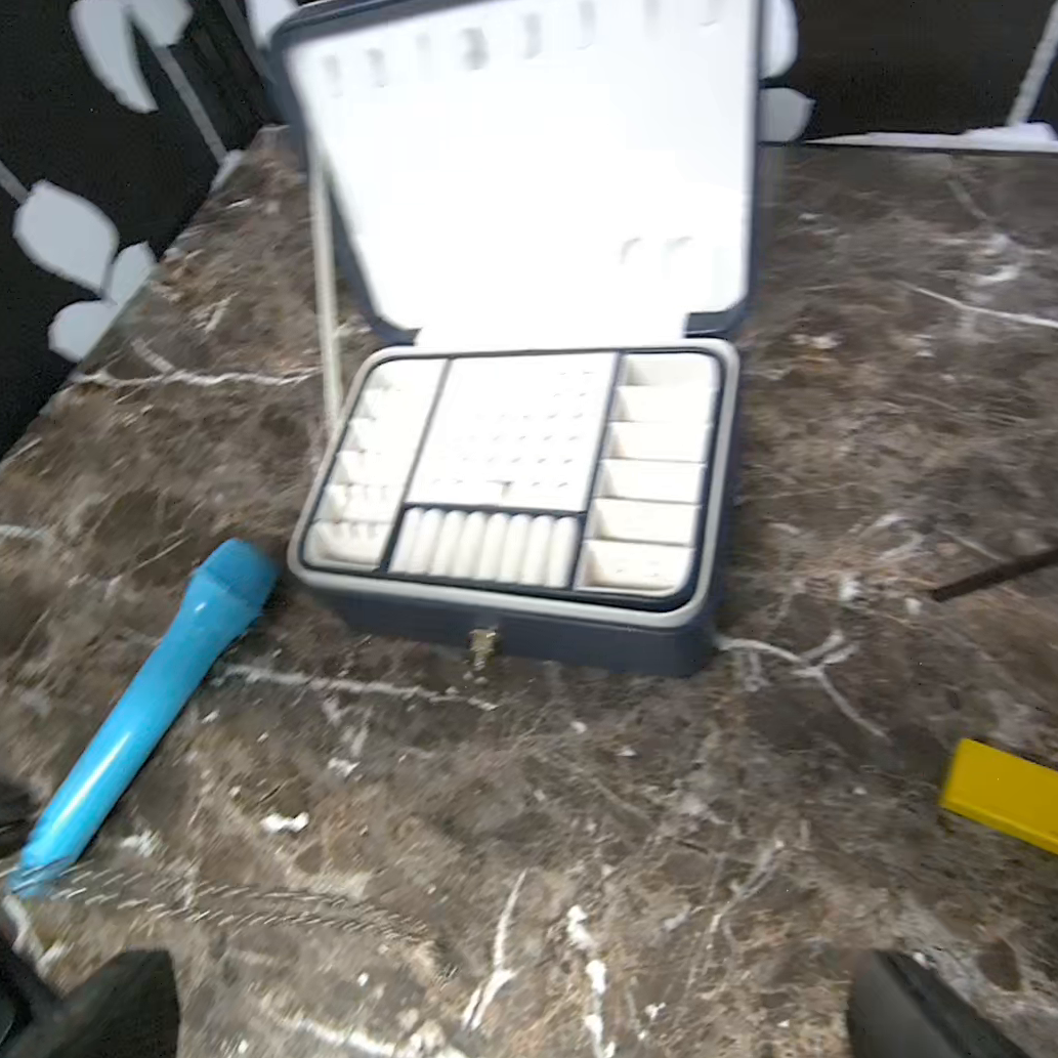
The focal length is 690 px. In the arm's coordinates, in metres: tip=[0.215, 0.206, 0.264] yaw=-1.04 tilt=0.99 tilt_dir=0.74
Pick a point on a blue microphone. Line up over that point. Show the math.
Blue microphone: at (155, 708)
Spot straight below the gripper: (678, 986)
Error right in the picture ≈ -0.304 m
Error up in the picture ≈ 0.141 m
Picture right, in the arm's axes = (cos(yaw), sin(yaw)) = (cos(-1.04), sin(-1.04)) = (0.506, -0.862)
Picture up, in the arm's axes = (-sin(yaw), cos(yaw)) = (0.862, 0.506)
Move = error right × picture right + error up × picture up = -0.304 × (0.506, -0.862) + 0.141 × (0.862, 0.506) = (-0.032, 0.333) m
Goal = tip + move = (0.215, 0.206) + (-0.032, 0.333) = (0.183, 0.539) m
Distance to move = √((-0.032)² + 0.333²) = 0.335 m
Lined up already (within 0.02 m)? 0.335 ≥ 0.02, so no
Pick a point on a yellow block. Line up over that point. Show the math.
Yellow block: at (1033, 801)
Spot straight below the gripper: (678, 986)
Error right in the picture ≈ 0.158 m
Error up in the picture ≈ 0.066 m
Picture right, in the arm's axes = (cos(yaw), sin(yaw)) = (cos(-1.04), sin(-1.04)) = (0.506, -0.862)
Picture up, in the arm's axes = (-sin(yaw), cos(yaw)) = (0.862, 0.506)
Move = error right × picture right + error up × picture up = 0.158 × (0.506, -0.862) + 0.066 × (0.862, 0.506) = (0.137, -0.103) m
Goal = tip + move = (0.215, 0.206) + (0.137, -0.103) = (0.352, 0.103) m
Distance to move = √(0.137² + (-0.103)²) = 0.171 m
Lined up already (within 0.02 m)? 0.171 ≥ 0.02, so no
